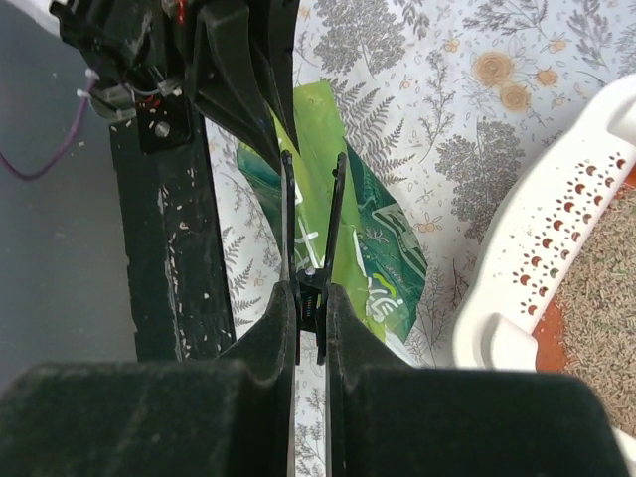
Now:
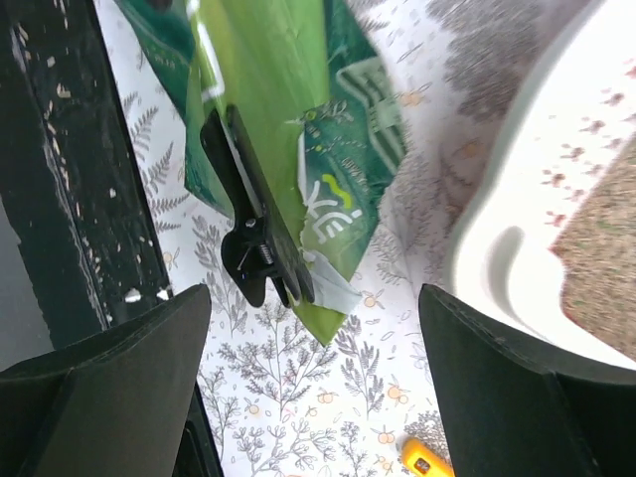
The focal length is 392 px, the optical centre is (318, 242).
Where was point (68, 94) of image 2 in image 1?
[186, 227]
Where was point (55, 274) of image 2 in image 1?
[155, 357]
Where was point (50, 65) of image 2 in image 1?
[178, 209]
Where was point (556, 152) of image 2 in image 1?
[520, 260]
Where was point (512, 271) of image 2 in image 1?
[494, 345]
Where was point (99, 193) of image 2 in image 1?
[197, 296]
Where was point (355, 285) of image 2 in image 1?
hidden
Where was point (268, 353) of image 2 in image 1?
[316, 434]
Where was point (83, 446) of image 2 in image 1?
on the gripper
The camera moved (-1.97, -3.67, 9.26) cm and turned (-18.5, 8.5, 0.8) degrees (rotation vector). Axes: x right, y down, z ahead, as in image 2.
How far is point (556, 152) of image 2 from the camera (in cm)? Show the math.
Match in image 1: (520, 260)
Lens distortion: small
With the camera's turn undone = (520, 260) rotated by (18.5, -8.5, -0.8) degrees = (456, 131)
Shift in x = 456 - 556 = -100 px
Pixels from centre = 456 - 318 = 138 px
Depth = (focal length · move right - pixels from centre · move ahead) / shift = (392 · (-1.97) - 138 · 9.26) / (-100) = (-772.24 - 1277.88) / (-100) = -2050.12 / (-100) = 20.5 cm
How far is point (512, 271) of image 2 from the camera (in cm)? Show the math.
Match in image 1: (494, 345)
Lens distortion: small
With the camera's turn undone = (494, 345) rotated by (18.5, -8.5, -0.8) degrees = (424, 212)
Shift in x = 424 - 512 = -88 px
Pixels from centre = 424 - 318 = 106 px
Depth = (focal length · move right - pixels from centre · move ahead) / shift = (392 · (-1.97) - 106 · 9.26) / (-88) = (-772.24 - 981.56) / (-88) = -1753.8 / (-88) = 19.9 cm
